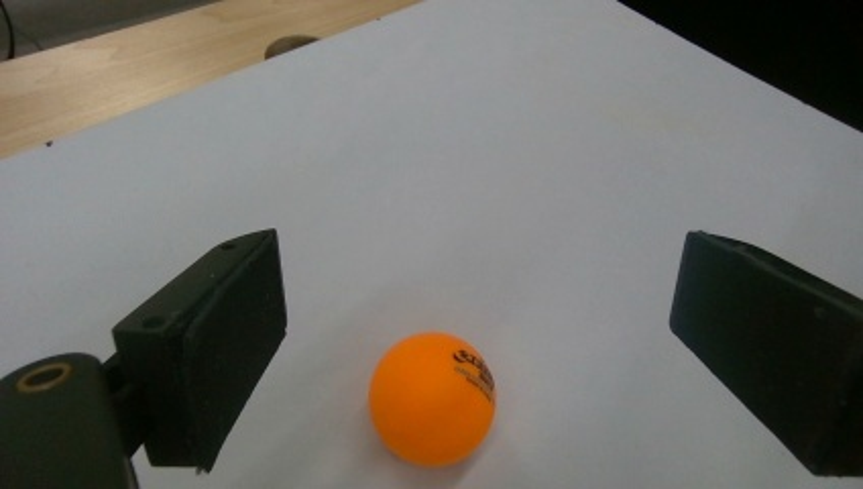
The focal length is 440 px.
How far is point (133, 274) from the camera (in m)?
0.17
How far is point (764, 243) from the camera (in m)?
0.23
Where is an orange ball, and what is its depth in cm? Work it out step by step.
Location: (432, 382)
Endpoints: (369, 399), (493, 399)
Span in the image = 493 - 369 = 124 px
True span: about 3.7 cm
Distance from the camera = focal length * true span / span in the image = 440 * 3.7 / 124 = 13.1 cm
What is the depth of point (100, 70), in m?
0.26
